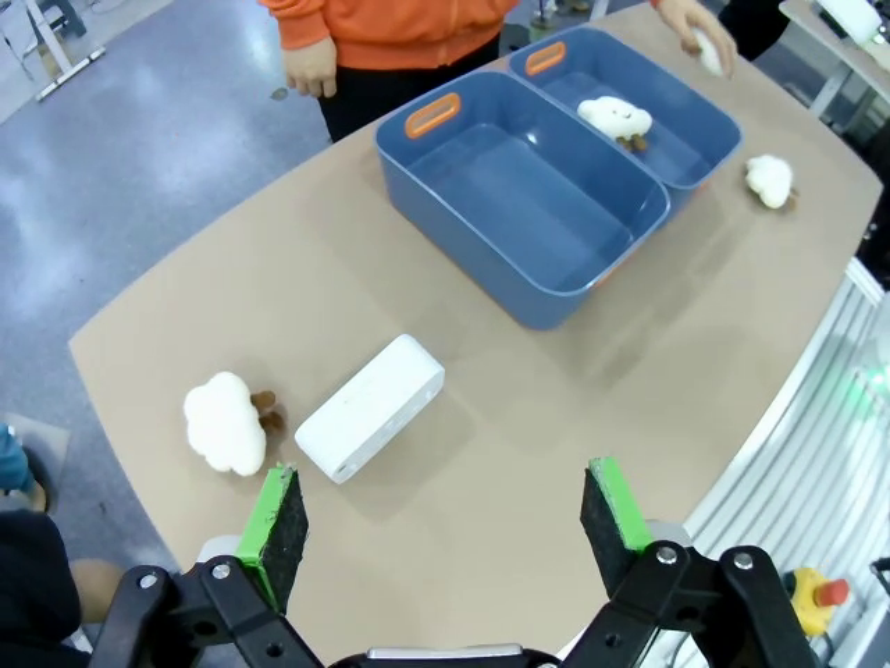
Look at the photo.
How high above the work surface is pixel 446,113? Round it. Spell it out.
Six centimetres
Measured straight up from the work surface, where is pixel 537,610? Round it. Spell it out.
Zero centimetres
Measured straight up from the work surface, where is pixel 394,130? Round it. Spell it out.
Seven centimetres
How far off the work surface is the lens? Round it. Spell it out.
Forty-seven centimetres
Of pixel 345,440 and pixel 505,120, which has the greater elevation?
Pixel 345,440
